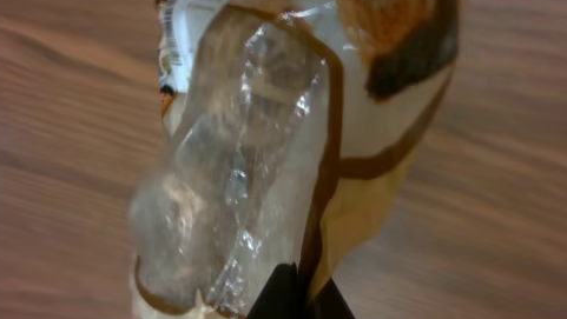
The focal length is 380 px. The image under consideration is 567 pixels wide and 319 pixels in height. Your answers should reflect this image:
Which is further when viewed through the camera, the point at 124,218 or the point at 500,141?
the point at 124,218

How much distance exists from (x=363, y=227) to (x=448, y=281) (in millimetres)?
54

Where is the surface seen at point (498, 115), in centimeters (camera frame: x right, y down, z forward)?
(9.0, -1.8, 15.5)

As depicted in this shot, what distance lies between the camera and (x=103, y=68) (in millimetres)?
182

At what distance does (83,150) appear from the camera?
0.667 ft

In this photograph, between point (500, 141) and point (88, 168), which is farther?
point (88, 168)

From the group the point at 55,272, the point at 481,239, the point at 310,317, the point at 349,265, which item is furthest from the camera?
the point at 55,272

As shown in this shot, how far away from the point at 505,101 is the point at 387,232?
0.080 meters

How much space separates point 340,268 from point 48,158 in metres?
0.166

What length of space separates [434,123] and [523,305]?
0.362 feet

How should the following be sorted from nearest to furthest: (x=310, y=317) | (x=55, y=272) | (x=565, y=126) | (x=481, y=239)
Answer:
(x=310, y=317) → (x=565, y=126) → (x=481, y=239) → (x=55, y=272)

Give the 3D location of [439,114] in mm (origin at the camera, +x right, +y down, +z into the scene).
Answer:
(67, -19, 160)

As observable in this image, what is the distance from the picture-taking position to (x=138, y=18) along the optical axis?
16.9 centimetres

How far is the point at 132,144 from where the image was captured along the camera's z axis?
196 mm

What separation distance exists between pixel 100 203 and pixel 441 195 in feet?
0.586

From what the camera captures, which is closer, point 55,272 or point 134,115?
point 134,115

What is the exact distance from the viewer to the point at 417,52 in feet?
0.486

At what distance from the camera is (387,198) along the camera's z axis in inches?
7.06

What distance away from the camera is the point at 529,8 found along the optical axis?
0.137 metres

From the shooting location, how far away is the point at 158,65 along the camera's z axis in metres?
0.175

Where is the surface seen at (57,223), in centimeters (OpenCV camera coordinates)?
(-13.1, 3.7, 22.9)

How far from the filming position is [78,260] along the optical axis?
238 millimetres

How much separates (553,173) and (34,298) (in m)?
0.309
